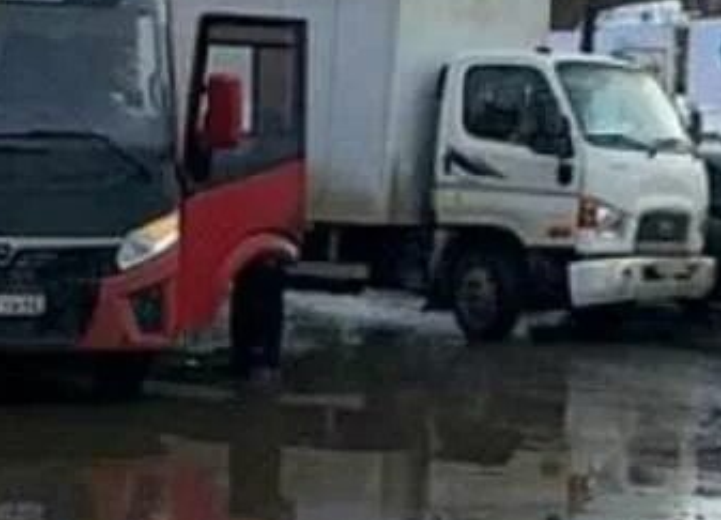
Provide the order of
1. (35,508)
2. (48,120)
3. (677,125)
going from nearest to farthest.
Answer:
(35,508) → (48,120) → (677,125)

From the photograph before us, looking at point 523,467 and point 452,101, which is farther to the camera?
point 452,101

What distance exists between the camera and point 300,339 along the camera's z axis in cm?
1645

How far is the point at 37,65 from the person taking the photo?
11898mm

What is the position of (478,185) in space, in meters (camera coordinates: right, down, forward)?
(0.88, -0.57, 15.98)

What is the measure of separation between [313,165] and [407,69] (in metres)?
1.03

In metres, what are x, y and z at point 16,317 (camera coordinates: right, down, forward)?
(-1.94, 0.33, 11.84)

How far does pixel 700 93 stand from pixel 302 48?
4222 centimetres

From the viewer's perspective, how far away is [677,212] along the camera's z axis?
16.0 m

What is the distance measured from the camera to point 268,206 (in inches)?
535

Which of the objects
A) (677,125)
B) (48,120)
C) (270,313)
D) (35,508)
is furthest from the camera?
(677,125)

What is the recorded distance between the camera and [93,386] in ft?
43.2

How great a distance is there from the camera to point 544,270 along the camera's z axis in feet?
52.2

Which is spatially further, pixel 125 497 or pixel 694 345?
pixel 694 345

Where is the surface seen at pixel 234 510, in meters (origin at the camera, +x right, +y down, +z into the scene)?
(-0.57, 1.12, 9.50)

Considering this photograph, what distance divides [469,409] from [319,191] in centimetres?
372

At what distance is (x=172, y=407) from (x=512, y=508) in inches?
132

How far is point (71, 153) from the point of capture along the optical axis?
465 inches

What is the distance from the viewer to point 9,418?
39.0 feet

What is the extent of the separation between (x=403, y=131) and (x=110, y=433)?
17.2 feet

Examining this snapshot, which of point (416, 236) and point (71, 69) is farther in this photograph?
point (416, 236)

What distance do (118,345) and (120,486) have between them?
2335mm

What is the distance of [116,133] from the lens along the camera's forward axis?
1196 centimetres
